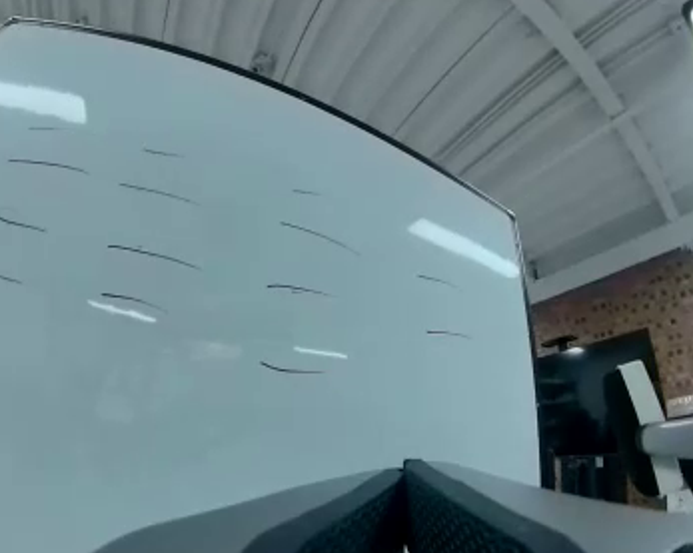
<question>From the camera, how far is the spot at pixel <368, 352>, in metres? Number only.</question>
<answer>0.383</answer>
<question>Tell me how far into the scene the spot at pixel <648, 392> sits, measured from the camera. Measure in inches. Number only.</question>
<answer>6.0</answer>
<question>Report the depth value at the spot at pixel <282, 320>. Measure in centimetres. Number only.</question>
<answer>35.3</answer>
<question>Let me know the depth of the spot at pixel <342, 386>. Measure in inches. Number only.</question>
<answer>13.7</answer>
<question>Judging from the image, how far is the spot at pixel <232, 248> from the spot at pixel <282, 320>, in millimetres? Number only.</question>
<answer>106</answer>
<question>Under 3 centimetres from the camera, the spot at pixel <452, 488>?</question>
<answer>No</answer>
